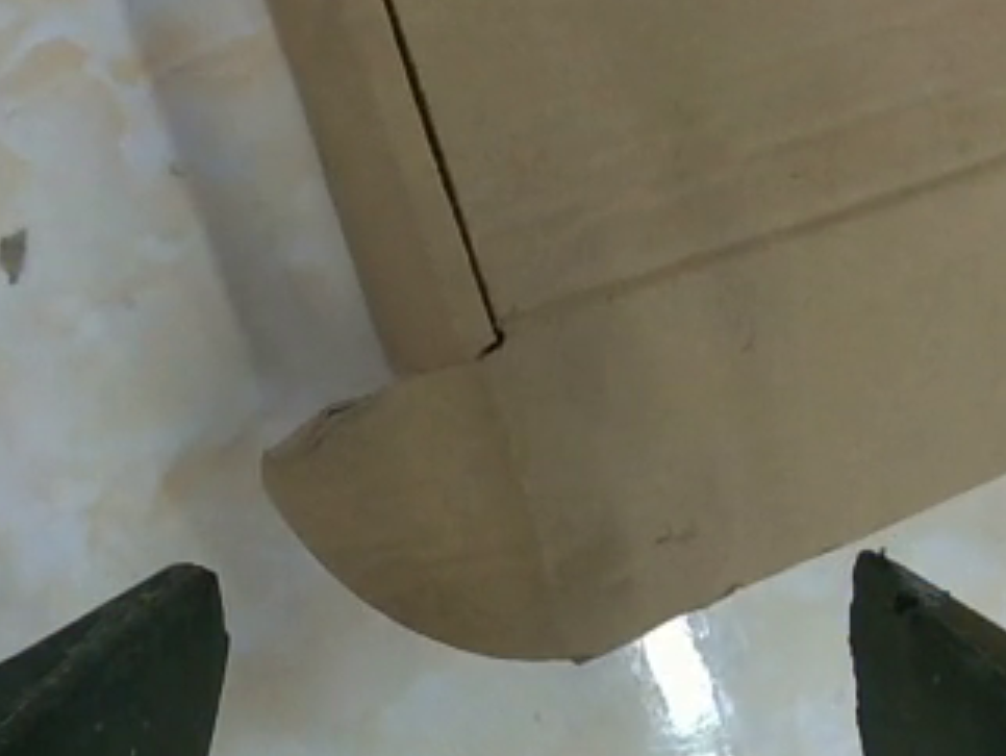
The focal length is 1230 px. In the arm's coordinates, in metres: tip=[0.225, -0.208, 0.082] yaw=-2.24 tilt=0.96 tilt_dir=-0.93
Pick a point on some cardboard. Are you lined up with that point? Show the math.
Cardboard: pixel (841, 89)
Going straight down, the gripper lands at: (468, 578)
Error right in the picture ≈ 0.055 m
Error up in the picture ≈ 0.073 m
Picture right, in the arm's axes = (cos(yaw), sin(yaw)) = (cos(-2.24), sin(-2.24)) = (-0.620, -0.784)
Picture up, in the arm's axes = (-sin(yaw), cos(yaw)) = (0.784, -0.620)
Move = error right × picture right + error up × picture up = 0.055 × (-0.620, -0.784) + 0.073 × (0.784, -0.620) = (0.023, -0.088) m
Target = tip + move = (0.225, -0.208) + (0.023, -0.088) = (0.248, -0.296) m
Length of the move = √(0.023² + (-0.088)²) = 0.091 m
Lined up (within 0.02 m)? 0.091 ≥ 0.02, so no
